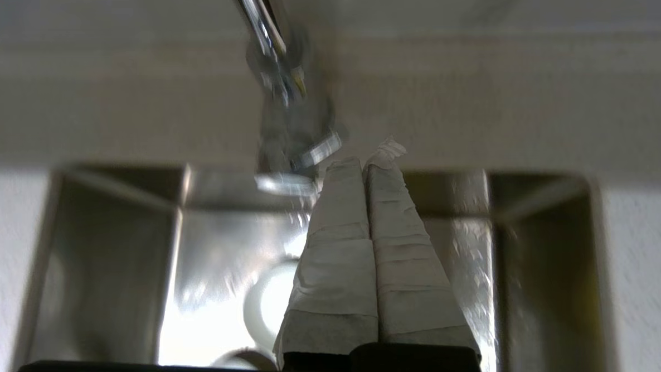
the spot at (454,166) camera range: 0.320 m
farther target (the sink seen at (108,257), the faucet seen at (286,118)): the sink
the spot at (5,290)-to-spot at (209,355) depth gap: 0.175 m
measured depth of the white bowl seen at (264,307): 0.499 m
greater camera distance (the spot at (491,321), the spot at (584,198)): the spot at (491,321)
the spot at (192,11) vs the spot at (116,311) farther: the spot at (116,311)
